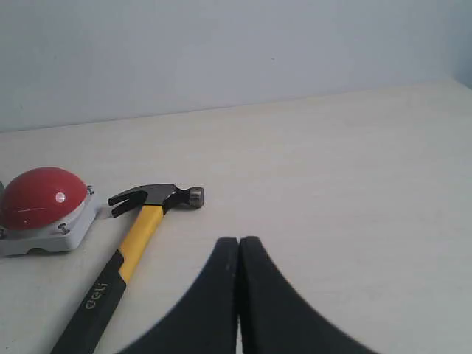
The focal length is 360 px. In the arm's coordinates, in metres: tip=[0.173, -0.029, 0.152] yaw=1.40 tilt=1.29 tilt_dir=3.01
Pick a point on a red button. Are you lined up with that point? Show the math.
Red button: pixel (40, 195)
Going straight down, the gripper lands: below the picture
Error right in the picture ≈ -0.211 m
Error up in the picture ≈ 0.203 m
Picture right, in the arm's axes = (cos(yaw), sin(yaw)) = (cos(1.40), sin(1.40)) = (0.170, 0.985)
Picture up, in the arm's axes = (-sin(yaw), cos(yaw)) = (-0.985, 0.170)
Move = error right × picture right + error up × picture up = -0.211 × (0.170, 0.985) + 0.203 × (-0.985, 0.170) = (-0.236, -0.173) m
Goal = tip + move = (0.173, -0.029) + (-0.236, -0.173) = (-0.063, -0.202) m
Distance to move = √((-0.236)² + (-0.173)²) = 0.293 m
Lined up (within 0.02 m)? 0.293 ≥ 0.02, so no
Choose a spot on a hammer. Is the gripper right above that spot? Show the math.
Hammer: pixel (140, 236)
Going straight down, the gripper lands: below the picture
Error right in the picture ≈ -0.113 m
Error up in the picture ≈ 0.176 m
Picture right, in the arm's axes = (cos(yaw), sin(yaw)) = (cos(1.40), sin(1.40)) = (0.170, 0.985)
Picture up, in the arm's axes = (-sin(yaw), cos(yaw)) = (-0.985, 0.170)
Move = error right × picture right + error up × picture up = -0.113 × (0.170, 0.985) + 0.176 × (-0.985, 0.170) = (-0.193, -0.081) m
Goal = tip + move = (0.173, -0.029) + (-0.193, -0.081) = (-0.020, -0.110) m
Distance to move = √((-0.193)² + (-0.081)²) = 0.209 m
Lined up (within 0.02 m)? 0.209 ≥ 0.02, so no
